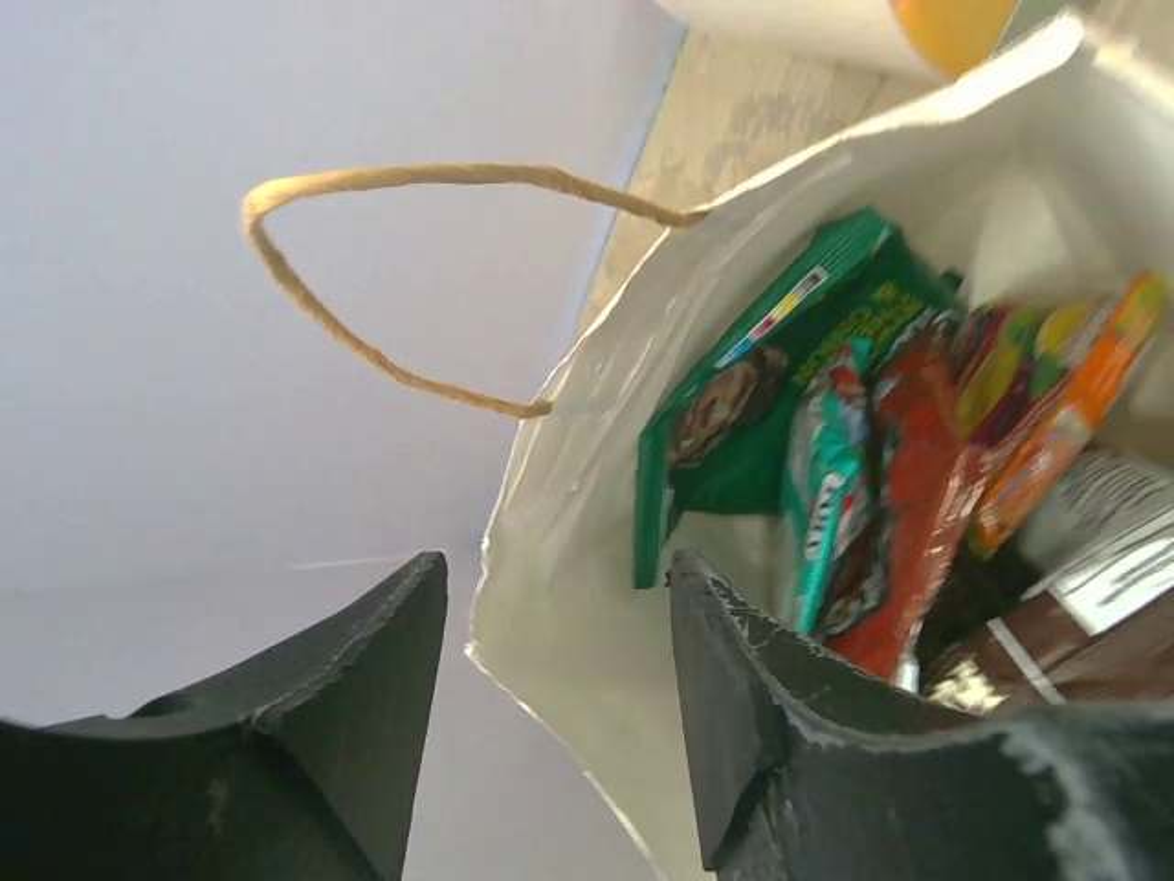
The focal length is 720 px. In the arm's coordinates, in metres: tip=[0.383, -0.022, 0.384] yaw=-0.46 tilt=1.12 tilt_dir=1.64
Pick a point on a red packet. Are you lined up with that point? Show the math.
Red packet: pixel (918, 496)
Going straight down, the gripper lands at: (893, 532)
Offset right in the picture: about 0.012 m
Offset up in the picture: about 0.014 m
Picture right, in the arm's axes = (cos(yaw), sin(yaw)) = (cos(-0.46), sin(-0.46)) = (0.896, -0.444)
Picture up, in the arm's axes = (-sin(yaw), cos(yaw)) = (0.444, 0.896)
Move = offset right * picture right + offset up * picture up = 0.012 * (0.896, -0.444) + 0.014 * (0.444, 0.896) = (0.017, 0.007) m
Target = tip + move = (0.383, -0.022) + (0.017, 0.007) = (0.400, -0.015) m
Distance to move = sqrt(0.017^2 + 0.007^2) = 0.018 m
Lined up (within 0.02 m)? 0.018 < 0.02, so yes
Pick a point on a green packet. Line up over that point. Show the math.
Green packet: pixel (771, 386)
Going straight down, the gripper lands at: (893, 532)
Offset right in the picture: about -0.093 m
Offset up in the picture: about 0.072 m
Picture right, in the arm's axes = (cos(yaw), sin(yaw)) = (cos(-0.46), sin(-0.46)) = (0.896, -0.444)
Picture up, in the arm's axes = (-sin(yaw), cos(yaw)) = (0.444, 0.896)
Move = offset right * picture right + offset up * picture up = -0.093 * (0.896, -0.444) + 0.072 * (0.444, 0.896) = (-0.051, 0.106) m
Target = tip + move = (0.383, -0.022) + (-0.051, 0.106) = (0.332, 0.084) m
Distance to move = sqrt((-0.051)^2 + 0.106^2) = 0.118 m
Lined up to begin with (within 0.02 m)? 0.118 >= 0.02, so no
